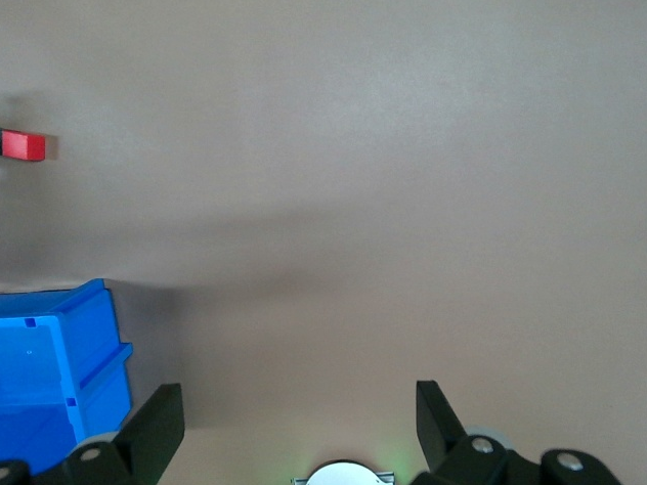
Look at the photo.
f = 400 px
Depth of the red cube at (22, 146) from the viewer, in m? 0.554 m
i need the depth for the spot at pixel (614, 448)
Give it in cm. 67.7 cm
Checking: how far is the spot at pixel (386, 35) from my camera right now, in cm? 53.9 cm
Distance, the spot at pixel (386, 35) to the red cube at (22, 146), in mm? 530 mm
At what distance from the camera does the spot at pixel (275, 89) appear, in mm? 562 mm
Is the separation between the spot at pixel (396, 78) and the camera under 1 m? yes
